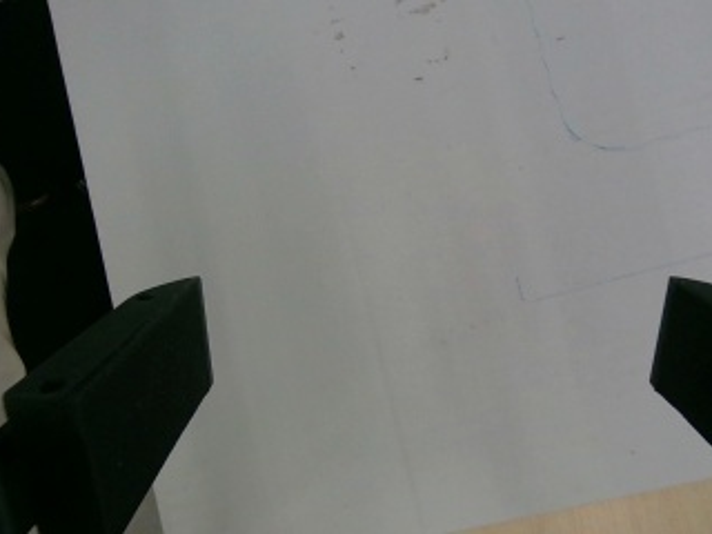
I want to know how far pixel column 201, row 386 is from pixel column 670, row 417. Answer in m. Format: JSON Answer: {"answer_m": 0.293}
Estimate the distance that separates pixel column 112, row 406 and pixel column 236, row 65. Answer in m. Format: JSON Answer: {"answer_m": 0.305}
Compute the depth of pixel column 644, row 308 in camera coordinates. Answer in m. Format: JSON Answer: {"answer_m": 0.282}
Tell me if pixel column 612, row 303 is nearer to the camera than 0.1m. Format: JSON Answer: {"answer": false}
So is pixel column 670, row 417 further from the camera than 0.6m, would you say? Format: JSON Answer: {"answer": false}
Quick one: how much further out is pixel column 236, row 65 than pixel column 201, row 386? Answer in m. Format: JSON Answer: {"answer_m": 0.235}
pixel column 334, row 99 further from lens than pixel column 112, row 406
Format: JSON Answer: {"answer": true}
Measure how far pixel column 644, row 308 and pixel column 612, row 303 are from each other. Answer in m. Format: JSON Answer: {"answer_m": 0.019}
